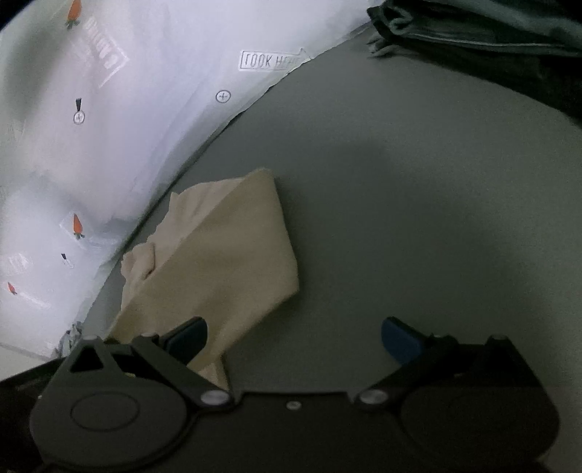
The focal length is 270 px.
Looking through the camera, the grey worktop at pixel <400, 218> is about 17.7 centimetres away.
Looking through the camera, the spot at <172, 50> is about 32.7 centimetres away.
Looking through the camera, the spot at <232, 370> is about 21.3 centimetres away.
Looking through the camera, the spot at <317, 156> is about 26.1 centimetres away.
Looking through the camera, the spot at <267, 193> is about 21.4 centimetres away.
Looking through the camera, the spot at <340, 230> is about 20.5 centimetres away.
